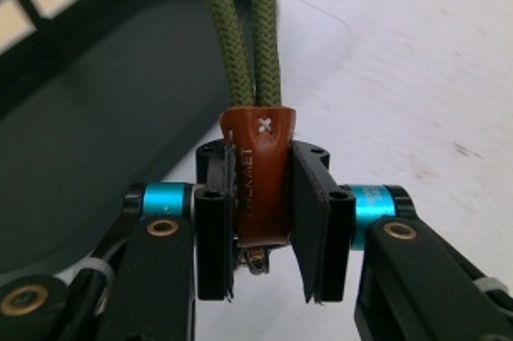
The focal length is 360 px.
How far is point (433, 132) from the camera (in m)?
0.237
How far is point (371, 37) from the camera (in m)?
0.281
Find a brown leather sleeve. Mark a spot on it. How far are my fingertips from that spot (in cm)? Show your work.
Where the fingertips would meet: at (254, 177), depth: about 11.4 cm
Brown leather sleeve: at (256, 127), depth: about 8.5 cm
Forward = object depth - fingertip depth = 8.5 - 11.4 = -2.9 cm
Right of the fingertips: about -0.2 cm
Down from the fingertips: about -1.4 cm
Distance = sqrt(forward^2 + right^2 + down^2) = sqrt((-2.9)^2 + (-0.2)^2 + (-1.4)^2) = 3.2 cm
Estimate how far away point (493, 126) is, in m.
0.236
